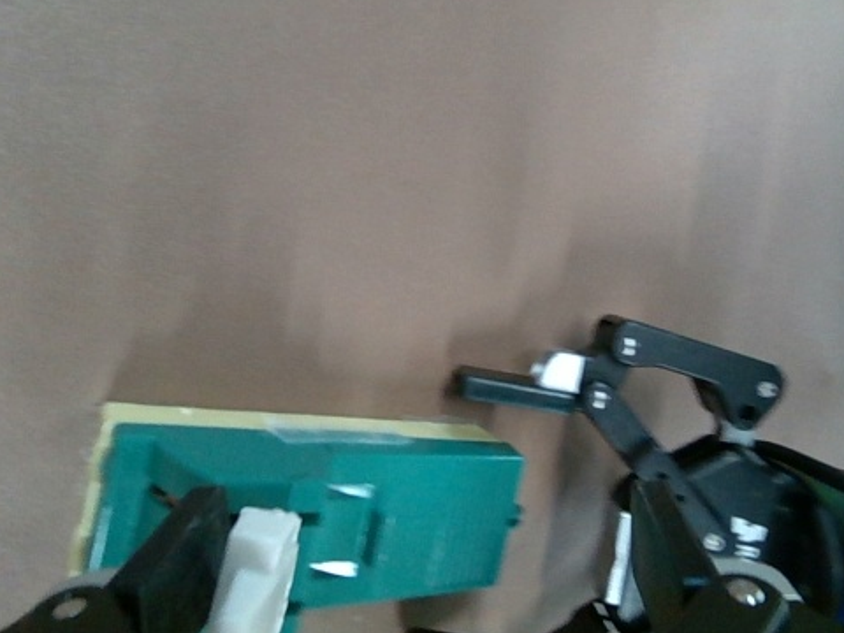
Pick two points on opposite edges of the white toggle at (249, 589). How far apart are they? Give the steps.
True size ≈ 1.5 cm
Edges: (218, 581), (287, 601)
Apparent size = √((287 − 218)² + (601 − 581)²) = 72 px
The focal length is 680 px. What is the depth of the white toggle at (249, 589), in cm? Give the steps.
Depth = focal length × true size / apparent size = 680 × 1.5 / 72 = 14.2 cm
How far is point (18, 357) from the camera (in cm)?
16.6
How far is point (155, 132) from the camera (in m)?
0.177
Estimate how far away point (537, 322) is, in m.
0.251
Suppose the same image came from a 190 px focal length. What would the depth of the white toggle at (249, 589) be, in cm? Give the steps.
Depth = focal length × true size / apparent size = 190 × 1.5 / 72 = 4.0 cm
